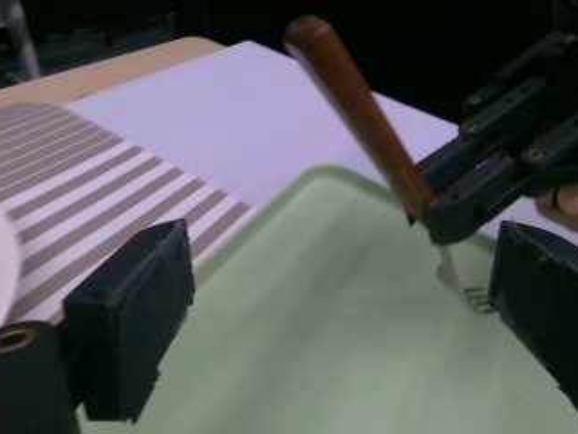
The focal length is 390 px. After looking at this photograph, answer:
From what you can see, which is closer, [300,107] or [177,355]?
[177,355]

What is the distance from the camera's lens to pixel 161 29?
8.200ft

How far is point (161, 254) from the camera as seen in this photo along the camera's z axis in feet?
0.273

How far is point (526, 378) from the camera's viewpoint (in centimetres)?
23.7

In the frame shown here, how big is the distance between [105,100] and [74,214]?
16.8 centimetres

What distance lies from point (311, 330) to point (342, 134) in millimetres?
250

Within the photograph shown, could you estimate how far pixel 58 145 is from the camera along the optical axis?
13.29 inches

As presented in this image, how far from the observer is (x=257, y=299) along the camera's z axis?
251mm

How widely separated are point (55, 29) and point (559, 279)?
2551 millimetres

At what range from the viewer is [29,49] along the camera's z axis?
155.2 centimetres

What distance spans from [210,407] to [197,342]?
0.037 meters

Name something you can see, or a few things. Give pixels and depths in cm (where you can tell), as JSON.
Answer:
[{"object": "green tray", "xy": [322, 299], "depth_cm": 25.9}, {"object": "wooden-handled fork", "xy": [358, 102]}]

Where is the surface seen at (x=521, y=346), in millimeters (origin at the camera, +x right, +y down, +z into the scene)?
(156, 87, 254)

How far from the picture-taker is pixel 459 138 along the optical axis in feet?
0.581

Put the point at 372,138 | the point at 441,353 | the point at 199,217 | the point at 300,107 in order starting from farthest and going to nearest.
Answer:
the point at 300,107
the point at 199,217
the point at 441,353
the point at 372,138

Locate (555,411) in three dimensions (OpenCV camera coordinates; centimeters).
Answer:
(15.9, 11.6, 22.5)

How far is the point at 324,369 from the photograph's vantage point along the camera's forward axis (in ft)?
0.734

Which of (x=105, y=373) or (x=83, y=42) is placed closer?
(x=105, y=373)
